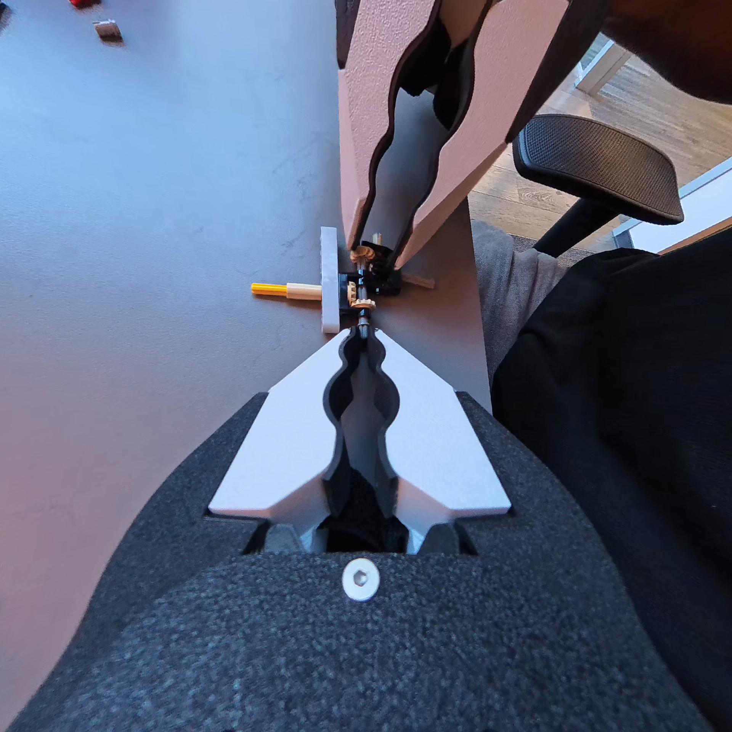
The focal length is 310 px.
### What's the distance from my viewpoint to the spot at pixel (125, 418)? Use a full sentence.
The distance between the lens and the spot at pixel (125, 418) is 11.6 cm.

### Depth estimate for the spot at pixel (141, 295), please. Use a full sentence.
From the lens, the spot at pixel (141, 295) is about 12.8 cm away.

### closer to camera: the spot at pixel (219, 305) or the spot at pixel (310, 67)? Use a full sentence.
Measured from the camera, the closer of the spot at pixel (219, 305) and the spot at pixel (310, 67) is the spot at pixel (219, 305).

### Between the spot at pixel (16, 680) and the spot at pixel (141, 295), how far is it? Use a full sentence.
The straight-line distance between the spot at pixel (141, 295) and the spot at pixel (16, 680) is 13.0 cm.

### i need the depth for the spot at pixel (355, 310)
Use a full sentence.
The distance between the lens and the spot at pixel (355, 310) is 14.8 cm.

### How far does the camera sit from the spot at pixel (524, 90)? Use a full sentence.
The spot at pixel (524, 90) has a depth from the camera of 11.2 cm.

